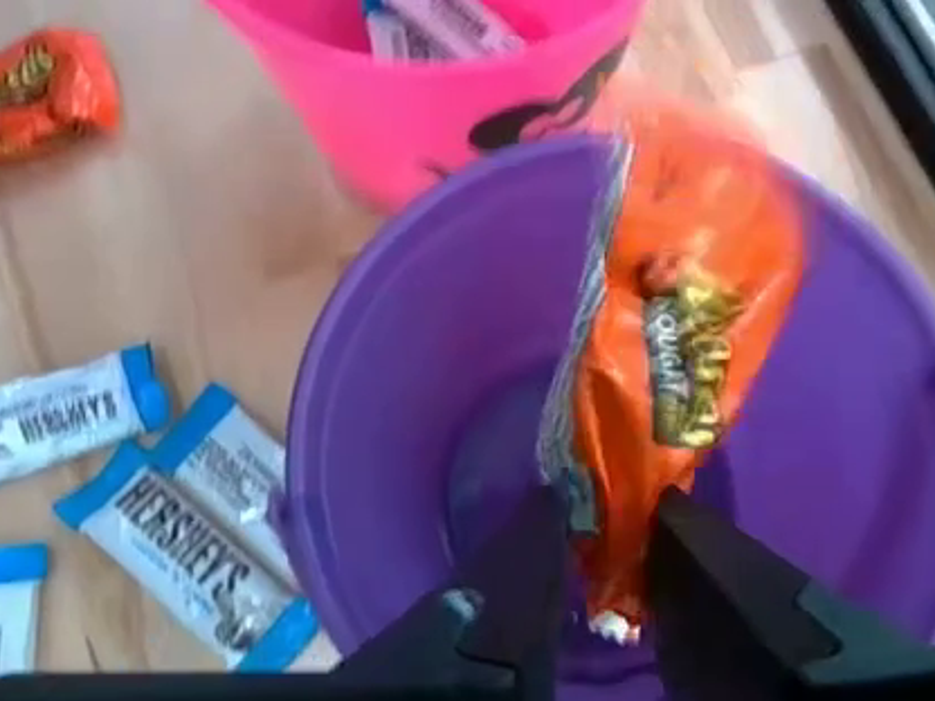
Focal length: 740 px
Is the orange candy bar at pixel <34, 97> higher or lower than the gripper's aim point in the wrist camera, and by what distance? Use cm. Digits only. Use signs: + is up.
+6.7
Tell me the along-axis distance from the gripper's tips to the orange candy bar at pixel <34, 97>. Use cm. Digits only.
19.9
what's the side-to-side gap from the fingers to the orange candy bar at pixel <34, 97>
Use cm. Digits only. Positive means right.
-20.2
